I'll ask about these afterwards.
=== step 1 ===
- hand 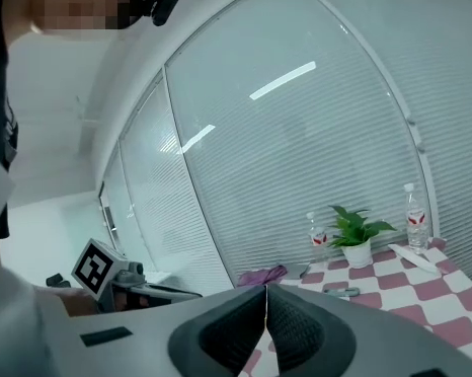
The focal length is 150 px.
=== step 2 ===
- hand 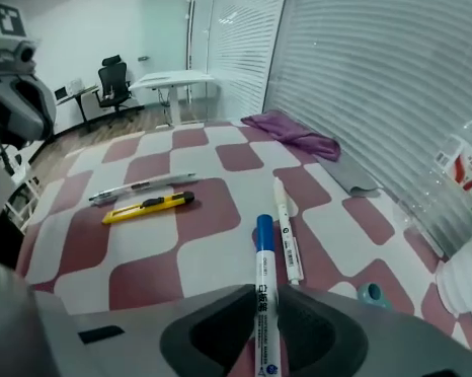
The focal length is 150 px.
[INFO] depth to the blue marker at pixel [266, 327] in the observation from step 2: 0.08 meters
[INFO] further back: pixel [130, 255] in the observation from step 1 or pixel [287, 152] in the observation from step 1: Pixel [130, 255] in the observation from step 1
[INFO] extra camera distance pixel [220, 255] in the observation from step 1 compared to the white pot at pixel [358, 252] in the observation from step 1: 0.54 meters
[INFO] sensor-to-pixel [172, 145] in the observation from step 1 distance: 1.07 meters
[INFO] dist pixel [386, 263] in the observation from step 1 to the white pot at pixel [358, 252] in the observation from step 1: 0.11 meters
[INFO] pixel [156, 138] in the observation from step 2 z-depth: 0.30 meters
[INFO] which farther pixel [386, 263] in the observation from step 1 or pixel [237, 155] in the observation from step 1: Pixel [237, 155] in the observation from step 1
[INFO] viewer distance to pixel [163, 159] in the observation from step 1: 1.15 meters
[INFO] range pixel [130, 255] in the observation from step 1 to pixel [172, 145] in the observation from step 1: 1.92 meters
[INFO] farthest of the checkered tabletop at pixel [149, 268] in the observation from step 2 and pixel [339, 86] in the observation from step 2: Pixel [339, 86] in the observation from step 2
